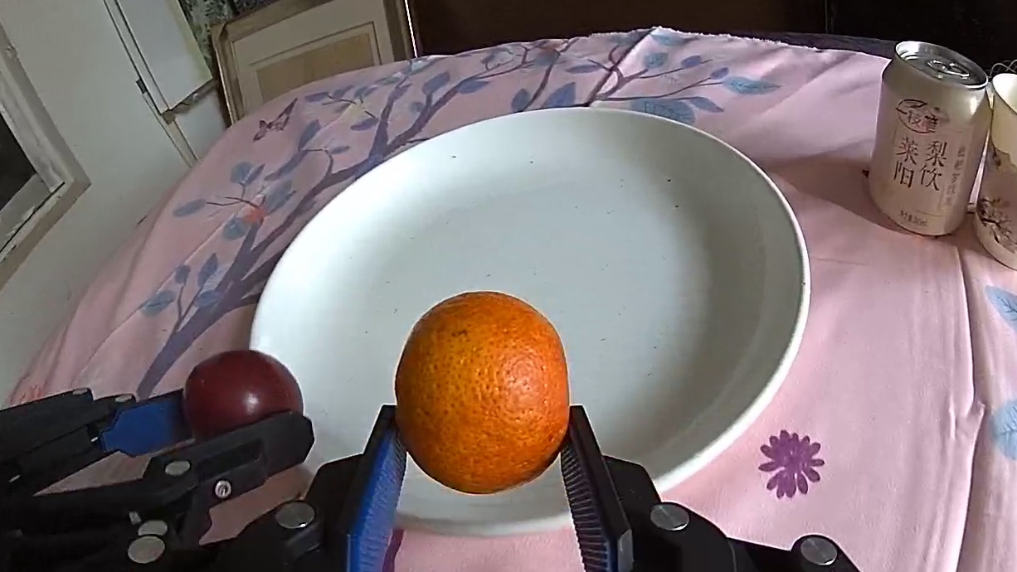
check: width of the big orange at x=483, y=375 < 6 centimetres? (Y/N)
Y
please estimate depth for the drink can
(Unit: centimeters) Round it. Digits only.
18
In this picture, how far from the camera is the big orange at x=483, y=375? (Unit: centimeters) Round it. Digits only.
10
